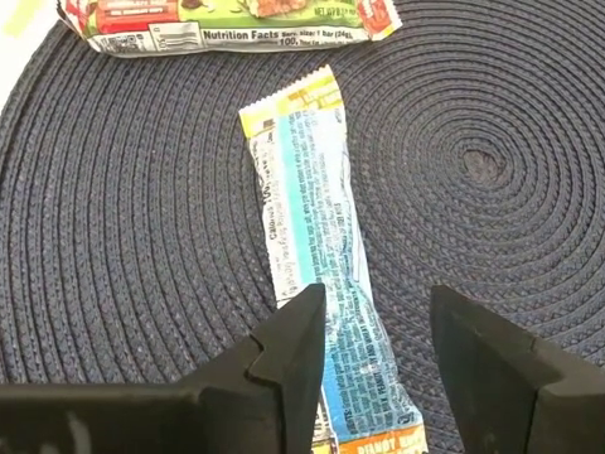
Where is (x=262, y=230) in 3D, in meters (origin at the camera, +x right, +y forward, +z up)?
(-0.014, 0.149, -0.001)

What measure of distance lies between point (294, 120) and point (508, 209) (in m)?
0.089

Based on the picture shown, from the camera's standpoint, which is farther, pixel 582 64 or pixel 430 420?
pixel 582 64

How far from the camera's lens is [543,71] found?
179 mm

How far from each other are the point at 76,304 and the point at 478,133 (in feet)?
0.533

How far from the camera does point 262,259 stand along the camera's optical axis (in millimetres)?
145

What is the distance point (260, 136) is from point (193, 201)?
1.33 inches

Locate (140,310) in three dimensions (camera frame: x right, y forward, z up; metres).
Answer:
(-0.052, 0.139, -0.027)

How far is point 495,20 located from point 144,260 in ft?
0.619

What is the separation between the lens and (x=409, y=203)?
6.06 inches

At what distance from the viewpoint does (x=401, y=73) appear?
0.576ft

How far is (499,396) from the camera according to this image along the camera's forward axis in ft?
0.219

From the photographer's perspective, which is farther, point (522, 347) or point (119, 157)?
point (119, 157)

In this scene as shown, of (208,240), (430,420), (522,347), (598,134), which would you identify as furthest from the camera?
(598,134)

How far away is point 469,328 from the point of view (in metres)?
0.078

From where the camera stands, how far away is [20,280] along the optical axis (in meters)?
0.142

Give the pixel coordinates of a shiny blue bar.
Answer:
[320, 252]

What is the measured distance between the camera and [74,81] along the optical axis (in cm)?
17.1
